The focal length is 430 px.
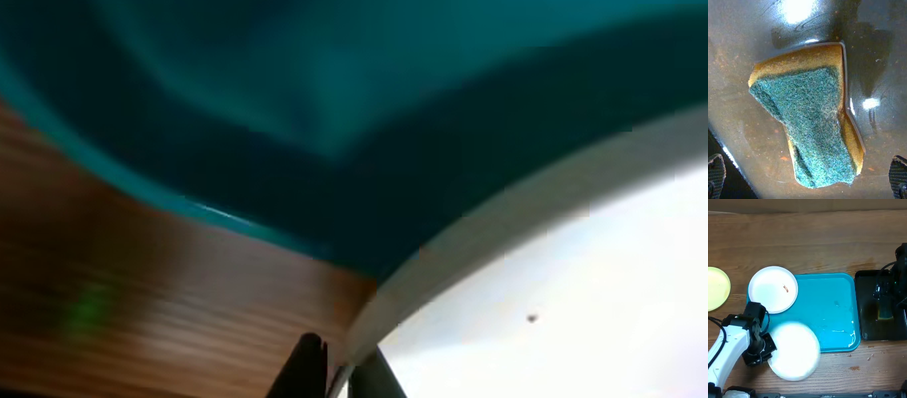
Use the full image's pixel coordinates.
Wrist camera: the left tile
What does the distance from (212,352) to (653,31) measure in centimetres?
14.3

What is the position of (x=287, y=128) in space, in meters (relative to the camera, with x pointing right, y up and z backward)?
(-0.014, 0.015, -0.089)

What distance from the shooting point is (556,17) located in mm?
79

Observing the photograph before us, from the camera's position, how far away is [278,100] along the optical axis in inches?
3.36

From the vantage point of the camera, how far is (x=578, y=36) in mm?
82

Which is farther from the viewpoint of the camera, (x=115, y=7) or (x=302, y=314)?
(x=302, y=314)

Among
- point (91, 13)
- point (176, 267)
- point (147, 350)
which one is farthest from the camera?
point (147, 350)

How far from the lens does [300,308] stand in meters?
0.128

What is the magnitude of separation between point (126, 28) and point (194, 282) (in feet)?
0.227

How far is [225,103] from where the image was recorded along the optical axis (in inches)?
3.34

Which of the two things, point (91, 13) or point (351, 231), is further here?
point (351, 231)

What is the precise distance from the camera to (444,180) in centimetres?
9.9

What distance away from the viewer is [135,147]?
78mm

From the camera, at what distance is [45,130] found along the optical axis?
0.227 feet

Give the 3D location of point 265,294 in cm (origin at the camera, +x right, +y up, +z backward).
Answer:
(-2.6, -2.7, -12.3)

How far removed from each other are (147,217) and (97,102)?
0.118ft
